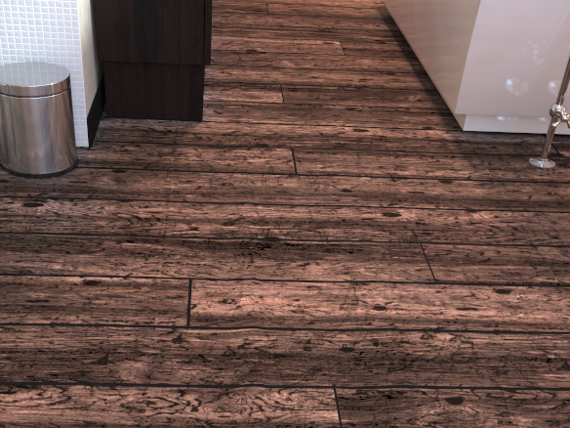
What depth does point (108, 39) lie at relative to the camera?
9.31 feet

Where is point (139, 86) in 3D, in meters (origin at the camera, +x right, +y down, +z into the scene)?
(-0.49, -0.42, 2.94)

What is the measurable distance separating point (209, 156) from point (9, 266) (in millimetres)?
844

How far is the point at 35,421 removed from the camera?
1.60m

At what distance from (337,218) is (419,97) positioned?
1128mm

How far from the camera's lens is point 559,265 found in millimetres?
2259

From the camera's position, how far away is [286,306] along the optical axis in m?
2.00

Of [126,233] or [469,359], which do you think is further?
[126,233]

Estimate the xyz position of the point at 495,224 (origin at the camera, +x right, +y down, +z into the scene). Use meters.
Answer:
(0.59, 0.03, 2.45)

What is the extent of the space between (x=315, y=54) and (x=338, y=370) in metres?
2.24

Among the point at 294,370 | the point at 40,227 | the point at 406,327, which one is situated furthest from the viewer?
the point at 40,227

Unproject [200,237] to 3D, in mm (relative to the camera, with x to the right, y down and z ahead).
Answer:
(-221, 63, 2269)

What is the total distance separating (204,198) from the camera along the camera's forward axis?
2.48m

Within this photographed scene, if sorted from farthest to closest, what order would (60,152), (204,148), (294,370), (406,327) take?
(204,148) → (60,152) → (406,327) → (294,370)

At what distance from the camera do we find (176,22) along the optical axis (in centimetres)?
282

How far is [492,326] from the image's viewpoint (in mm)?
1981

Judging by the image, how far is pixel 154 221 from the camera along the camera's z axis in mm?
2337

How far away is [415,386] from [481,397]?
14cm

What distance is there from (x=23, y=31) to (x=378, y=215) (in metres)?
1.15

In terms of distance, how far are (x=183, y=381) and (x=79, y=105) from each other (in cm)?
123

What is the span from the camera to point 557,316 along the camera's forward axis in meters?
2.04

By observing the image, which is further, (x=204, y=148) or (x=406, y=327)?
(x=204, y=148)

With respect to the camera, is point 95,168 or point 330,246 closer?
point 330,246
